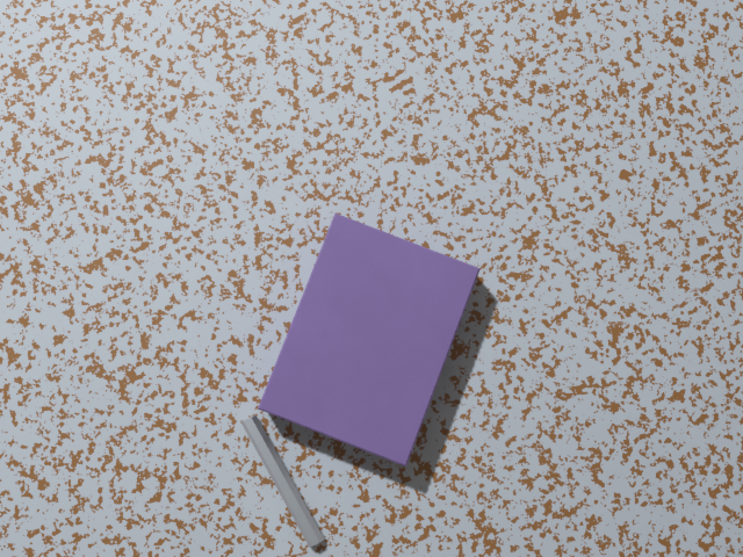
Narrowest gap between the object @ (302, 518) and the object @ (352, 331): 0.5 centimetres
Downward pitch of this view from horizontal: 84 degrees
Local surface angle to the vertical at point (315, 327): 90 degrees
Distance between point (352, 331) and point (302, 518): 9.0 centimetres
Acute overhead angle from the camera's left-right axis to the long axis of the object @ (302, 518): 60 degrees
